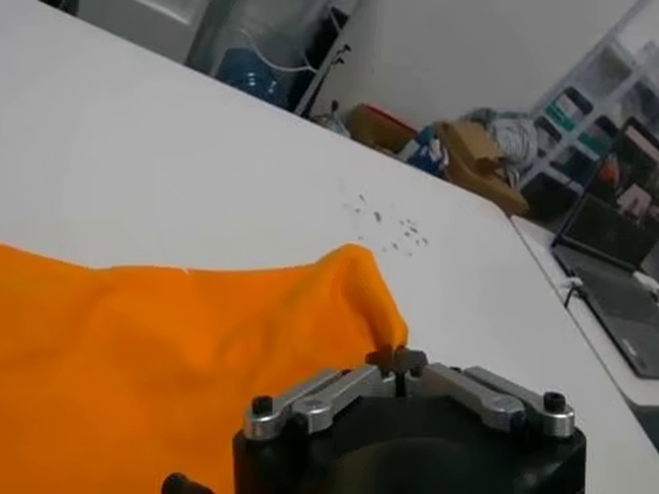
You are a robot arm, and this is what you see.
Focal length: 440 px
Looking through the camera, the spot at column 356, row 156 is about 569 millimetres away.
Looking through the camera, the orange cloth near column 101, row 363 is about 257 millimetres away.
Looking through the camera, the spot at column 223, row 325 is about 287 millimetres away.
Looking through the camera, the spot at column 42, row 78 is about 355 millimetres away.
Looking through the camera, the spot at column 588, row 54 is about 2179 millimetres away.
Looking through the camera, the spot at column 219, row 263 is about 327 millimetres away.
